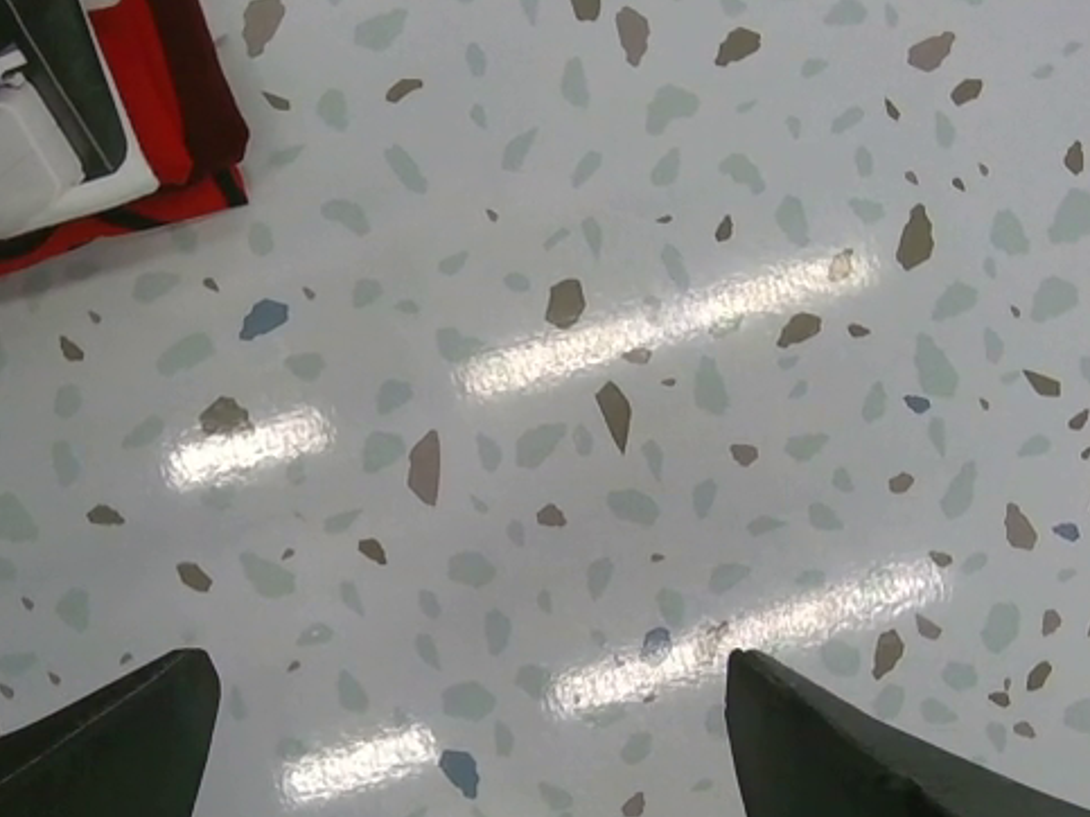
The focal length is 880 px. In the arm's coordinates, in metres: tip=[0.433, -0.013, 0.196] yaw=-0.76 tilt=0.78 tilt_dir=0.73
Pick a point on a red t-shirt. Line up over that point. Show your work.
Red t-shirt: pixel (152, 95)
Spot straight below the gripper: (451, 554)
Error right in the picture ≈ -0.090 m
Error up in the picture ≈ 0.144 m
Picture right, in the arm's axes = (cos(yaw), sin(yaw)) = (cos(-0.76), sin(-0.76)) = (0.725, -0.689)
Picture up, in the arm's axes = (-sin(yaw), cos(yaw)) = (0.689, 0.725)
Move = error right × picture right + error up × picture up = -0.090 × (0.725, -0.689) + 0.144 × (0.689, 0.725) = (0.034, 0.166) m
New position = tip + move = (0.433, -0.013) + (0.034, 0.166) = (0.467, 0.153) m
Distance to move = √(0.034² + 0.166²) = 0.169 m
Lined up before moving (within 0.02 m)? 0.169 ≥ 0.02, so no
